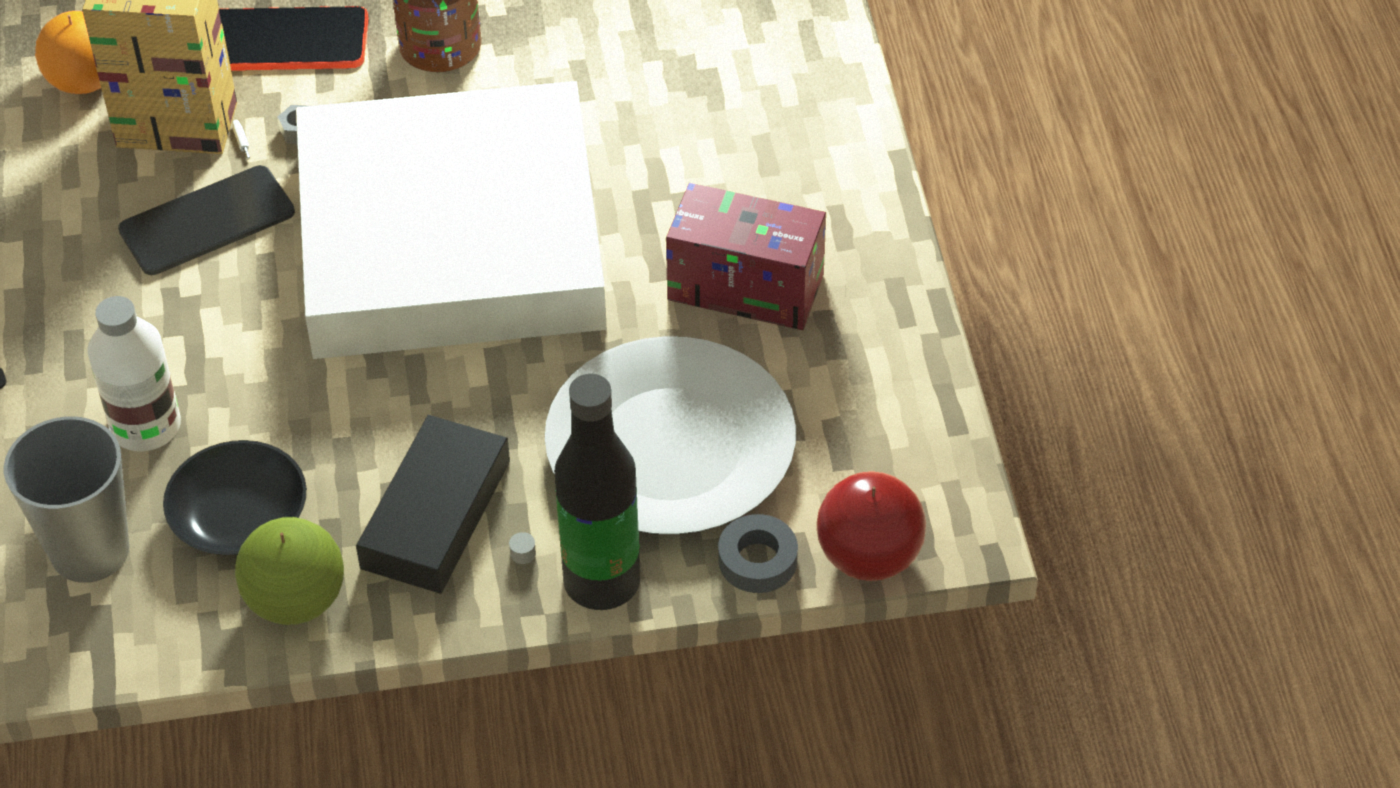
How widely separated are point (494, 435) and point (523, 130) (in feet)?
1.04

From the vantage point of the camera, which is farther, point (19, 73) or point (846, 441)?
point (19, 73)

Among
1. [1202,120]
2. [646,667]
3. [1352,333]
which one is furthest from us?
[1202,120]

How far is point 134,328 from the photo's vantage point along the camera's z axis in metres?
2.09

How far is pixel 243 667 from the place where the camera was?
2.04 metres

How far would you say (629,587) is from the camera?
2066mm

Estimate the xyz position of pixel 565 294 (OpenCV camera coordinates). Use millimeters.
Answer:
(-110, -81, 2208)

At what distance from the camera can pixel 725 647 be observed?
2797 mm

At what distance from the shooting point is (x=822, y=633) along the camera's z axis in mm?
2807

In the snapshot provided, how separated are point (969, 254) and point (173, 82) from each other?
1.13 m

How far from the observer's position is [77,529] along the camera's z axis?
2025 mm

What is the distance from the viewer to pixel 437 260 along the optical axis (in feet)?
7.30

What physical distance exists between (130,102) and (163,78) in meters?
0.05

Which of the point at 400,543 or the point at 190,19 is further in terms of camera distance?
the point at 190,19

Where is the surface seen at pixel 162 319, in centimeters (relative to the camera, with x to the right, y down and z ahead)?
(-45.0, -6.2, 226.1)

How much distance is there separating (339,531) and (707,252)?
14.78 inches

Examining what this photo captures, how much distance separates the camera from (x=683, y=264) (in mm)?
2228
